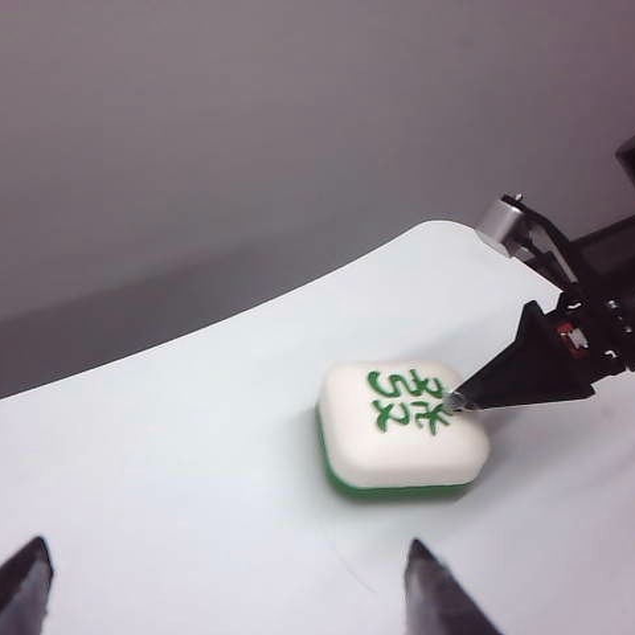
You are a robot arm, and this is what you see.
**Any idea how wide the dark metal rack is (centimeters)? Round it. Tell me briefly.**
I can't tell, because I don't see any dark metal rack.

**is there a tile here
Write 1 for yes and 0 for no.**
1

